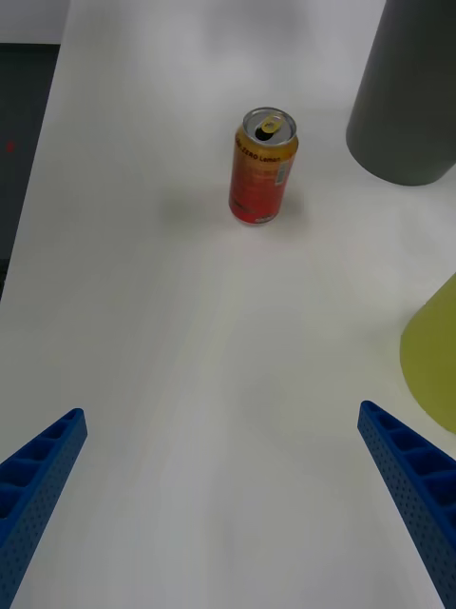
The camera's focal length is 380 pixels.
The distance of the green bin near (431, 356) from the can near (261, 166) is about 246 millimeters.
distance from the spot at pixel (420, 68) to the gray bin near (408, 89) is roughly 26 millimeters
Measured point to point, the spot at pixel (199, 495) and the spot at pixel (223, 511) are 25 millimeters apart.
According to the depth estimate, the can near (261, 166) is 374 millimeters from the camera.
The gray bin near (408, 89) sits 408 millimeters from the camera.
